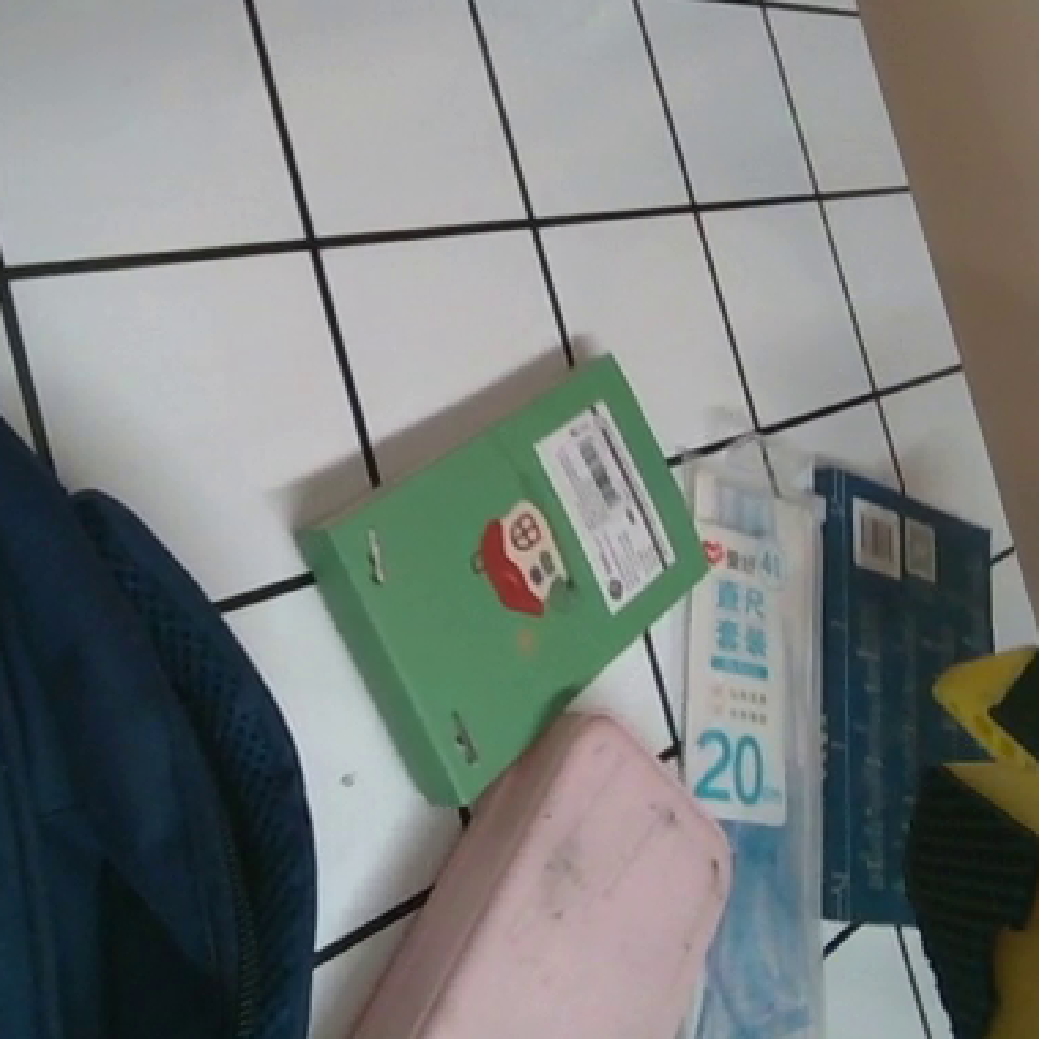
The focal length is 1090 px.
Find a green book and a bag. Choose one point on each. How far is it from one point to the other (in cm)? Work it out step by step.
Green book: pixel (501, 572), depth ≈ 33.9 cm
Bag: pixel (550, 955), depth ≈ 30.8 cm
Offset across the image ≈ 10.6 cm
Depth offset = 33.9 - 30.8 = 3.1 cm
Total distance = sqrt(offset across the image^2 + depth offset^2) = sqrt(10.6^2 + 3.1^2) = 11.0 cm
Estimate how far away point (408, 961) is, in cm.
29.8
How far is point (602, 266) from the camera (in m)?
0.42
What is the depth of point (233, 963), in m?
0.25
